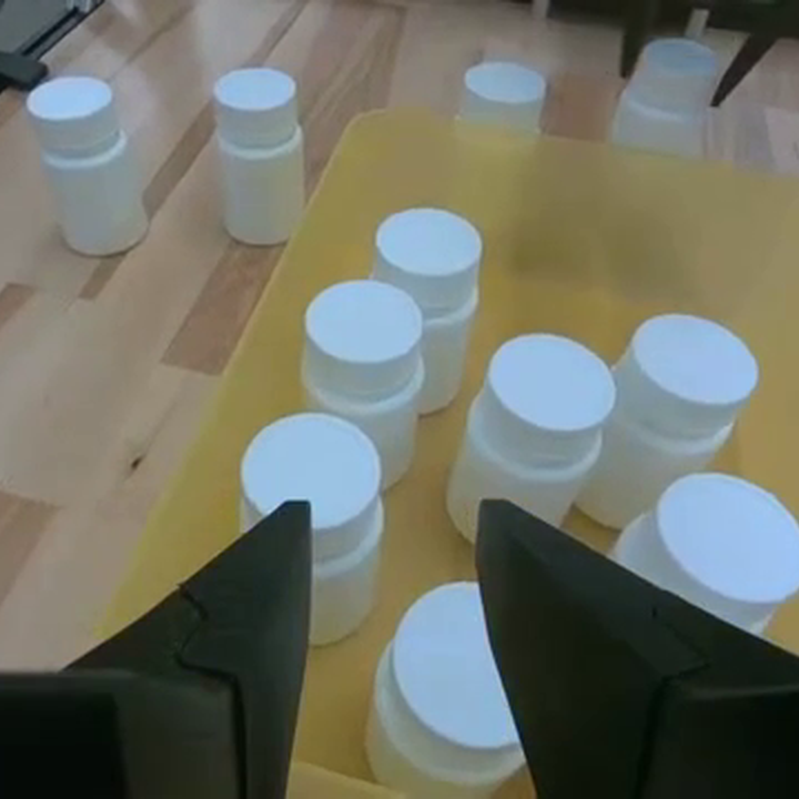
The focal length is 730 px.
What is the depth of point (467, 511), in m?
0.237
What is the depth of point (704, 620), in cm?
6.8
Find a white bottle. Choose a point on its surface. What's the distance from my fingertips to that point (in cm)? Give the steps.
Where the fingertips would meet: pixel (397, 527), depth ≈ 10.9 cm
White bottle: pixel (89, 165), depth ≈ 30.6 cm
Ahead = object depth − fingertip depth = 30.6 − 10.9 = 19.7 cm
Right of the fingertips ≈ -11.2 cm
Down from the fingertips ≈ -12.0 cm
Straight-line distance = √(ahead² + right² + down²) = √(19.7² + (-11.2)² + (-12.0)²) = 25.6 cm
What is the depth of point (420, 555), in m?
0.246
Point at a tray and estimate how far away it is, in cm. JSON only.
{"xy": [631, 236], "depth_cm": 31.1}
